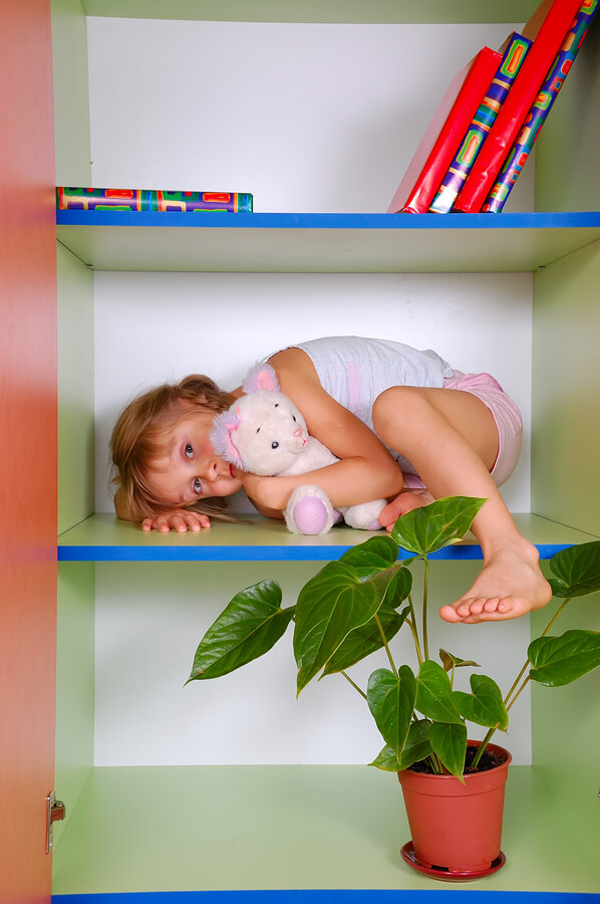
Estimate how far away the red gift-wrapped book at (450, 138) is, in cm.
112.3
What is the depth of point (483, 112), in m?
1.12
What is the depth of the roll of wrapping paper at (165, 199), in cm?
110.2
